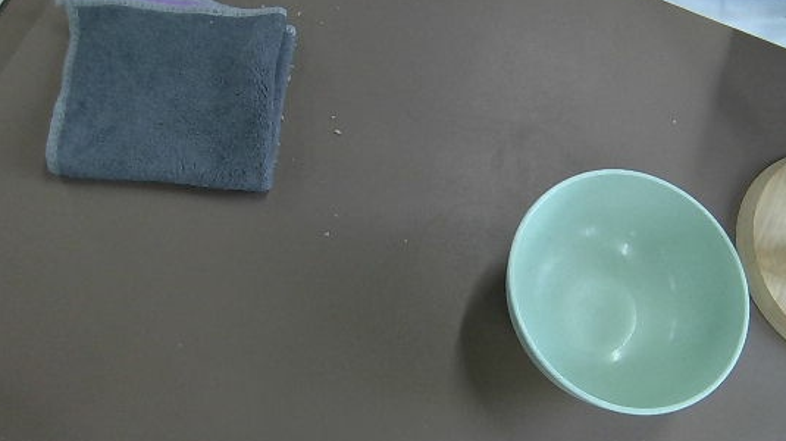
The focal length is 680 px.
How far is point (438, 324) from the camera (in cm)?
39.4
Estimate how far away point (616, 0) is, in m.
0.49
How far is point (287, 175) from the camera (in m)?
0.41
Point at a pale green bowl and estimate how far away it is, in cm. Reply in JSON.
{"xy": [629, 293], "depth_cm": 40.6}
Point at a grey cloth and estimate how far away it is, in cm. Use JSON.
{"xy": [175, 78], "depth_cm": 40.4}
